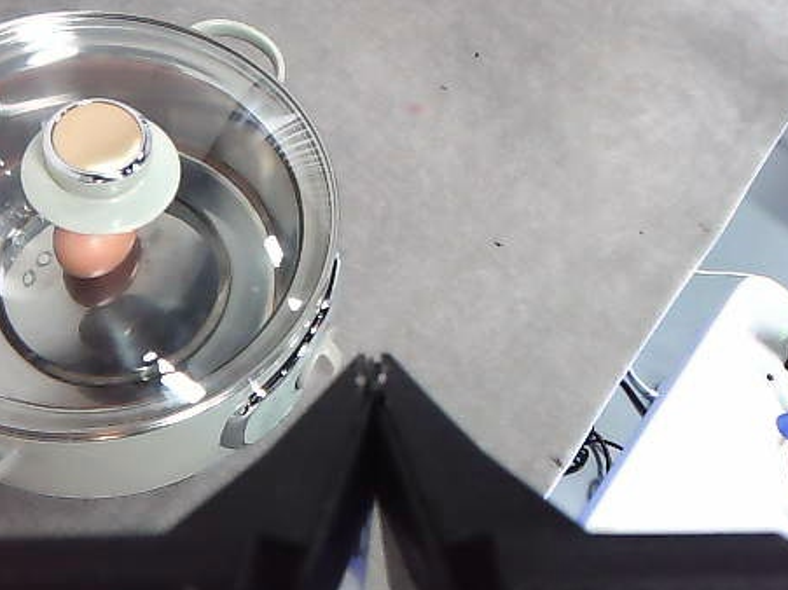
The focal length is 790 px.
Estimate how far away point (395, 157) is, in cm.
62.4
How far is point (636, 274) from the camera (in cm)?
61.5
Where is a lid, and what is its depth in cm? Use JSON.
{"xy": [152, 131], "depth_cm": 37.4}
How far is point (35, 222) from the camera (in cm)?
49.4
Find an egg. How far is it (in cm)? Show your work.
Pixel: (86, 255)
Edges: (54, 252), (125, 255)
Size in the image = sqrt((125 - 54)**2 + (255 - 252)**2) = 71 px
Actual size ~ 3.9 cm
Depth = focal length * actual size / size in the image = 790 * 3.9 / 71 = 43.4 cm
